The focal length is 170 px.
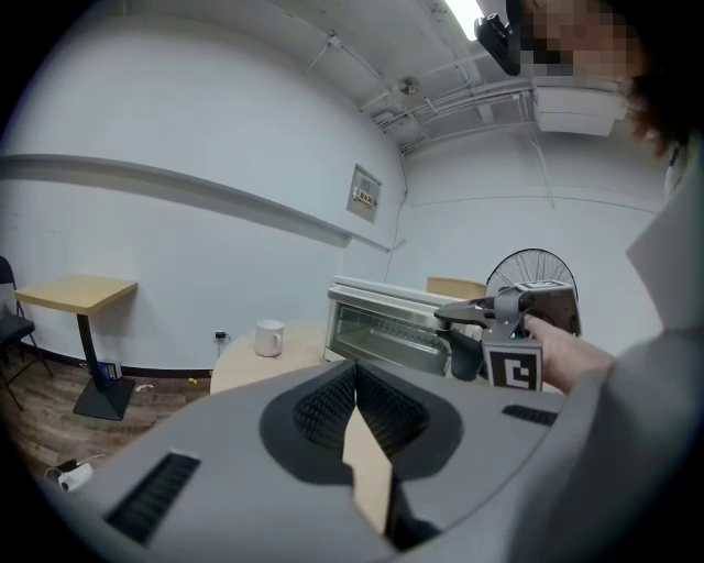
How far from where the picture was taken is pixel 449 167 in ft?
5.464

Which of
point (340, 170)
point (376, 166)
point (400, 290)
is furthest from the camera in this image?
point (376, 166)

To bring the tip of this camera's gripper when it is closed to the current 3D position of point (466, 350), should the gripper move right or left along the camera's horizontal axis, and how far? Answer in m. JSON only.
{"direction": "right", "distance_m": 0.149}

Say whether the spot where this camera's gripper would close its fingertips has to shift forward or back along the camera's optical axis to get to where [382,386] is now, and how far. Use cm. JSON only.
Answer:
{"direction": "back", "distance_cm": 2.9}

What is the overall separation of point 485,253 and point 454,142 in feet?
5.162

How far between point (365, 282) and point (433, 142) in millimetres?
2592

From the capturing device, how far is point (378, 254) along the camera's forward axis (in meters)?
2.007

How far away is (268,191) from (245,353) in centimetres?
112.2

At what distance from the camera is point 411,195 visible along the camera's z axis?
2022mm

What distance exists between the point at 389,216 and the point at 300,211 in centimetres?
120.3

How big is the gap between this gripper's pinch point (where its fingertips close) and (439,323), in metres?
0.207

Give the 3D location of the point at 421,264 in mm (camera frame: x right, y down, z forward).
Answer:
(816, -207, 1843)

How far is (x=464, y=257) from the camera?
4.978 ft

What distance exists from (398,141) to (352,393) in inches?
112.98

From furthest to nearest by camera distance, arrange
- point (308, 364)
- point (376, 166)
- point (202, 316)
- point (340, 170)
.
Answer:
point (376, 166) > point (340, 170) > point (202, 316) > point (308, 364)

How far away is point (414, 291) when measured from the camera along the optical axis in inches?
13.79

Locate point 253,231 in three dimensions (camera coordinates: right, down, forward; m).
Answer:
(-0.755, -0.390, 1.136)

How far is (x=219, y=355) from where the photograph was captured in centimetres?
104.3

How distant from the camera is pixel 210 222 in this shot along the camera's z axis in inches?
36.08

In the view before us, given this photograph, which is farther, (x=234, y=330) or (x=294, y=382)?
(x=234, y=330)

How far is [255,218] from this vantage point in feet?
3.708

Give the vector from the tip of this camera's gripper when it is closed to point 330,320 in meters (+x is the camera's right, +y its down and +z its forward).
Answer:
(-0.069, 0.057, 0.356)

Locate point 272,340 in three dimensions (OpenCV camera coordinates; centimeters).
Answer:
(-22.8, 16.7, 43.3)

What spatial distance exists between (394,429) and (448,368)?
30.1 centimetres

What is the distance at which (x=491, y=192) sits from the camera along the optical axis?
1.335m

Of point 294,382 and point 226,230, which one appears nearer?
point 294,382

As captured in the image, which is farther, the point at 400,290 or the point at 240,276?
the point at 240,276
